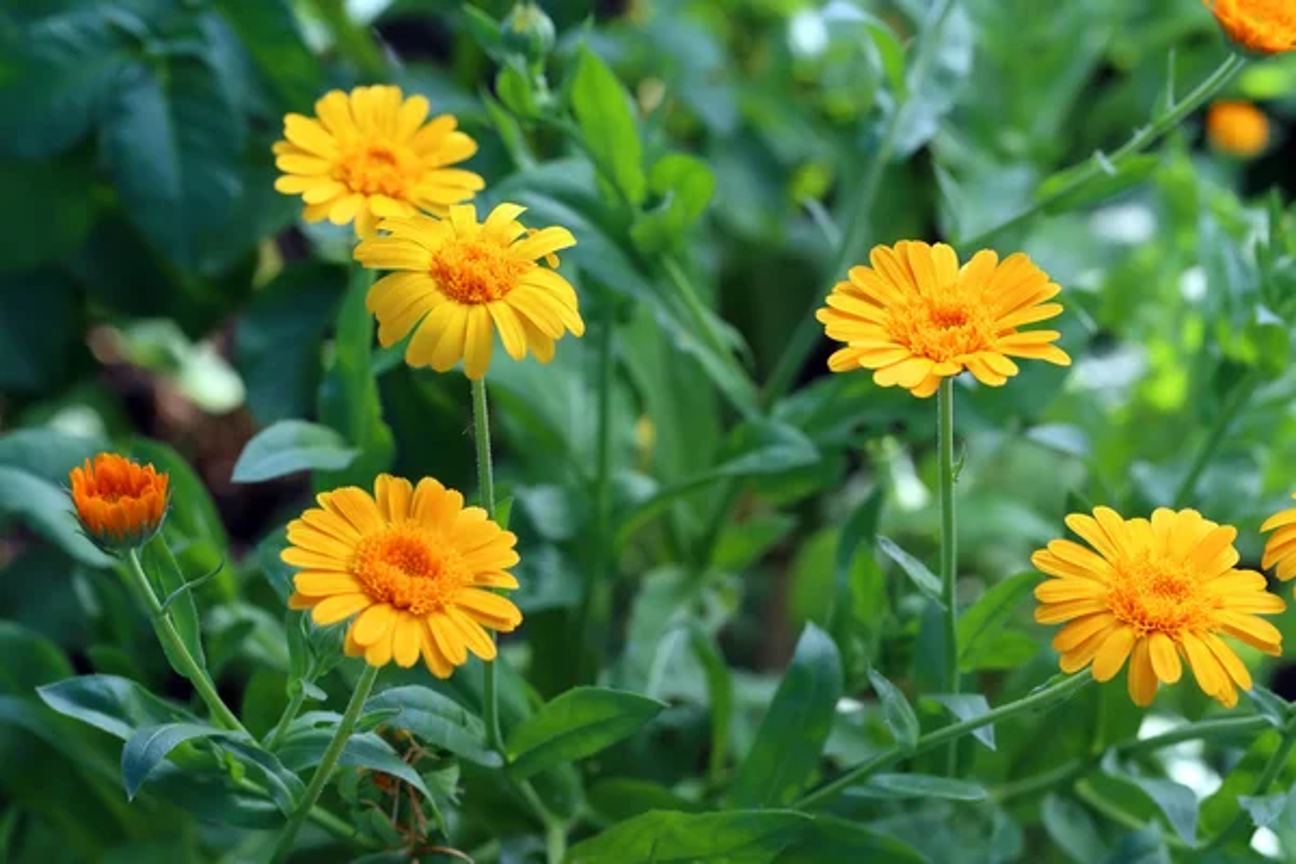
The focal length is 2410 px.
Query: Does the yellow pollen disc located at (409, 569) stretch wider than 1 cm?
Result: Yes
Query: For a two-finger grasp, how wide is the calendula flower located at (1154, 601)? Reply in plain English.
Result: Roughly 5.1 cm.
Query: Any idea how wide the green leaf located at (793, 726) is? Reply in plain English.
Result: It measures about 1.5 cm.
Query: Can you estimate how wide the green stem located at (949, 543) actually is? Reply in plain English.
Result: Roughly 0.4 cm.
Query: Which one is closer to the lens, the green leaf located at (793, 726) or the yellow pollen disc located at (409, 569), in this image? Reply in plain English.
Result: The yellow pollen disc, it seems.
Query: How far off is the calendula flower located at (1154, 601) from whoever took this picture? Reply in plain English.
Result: About 46.7 cm.
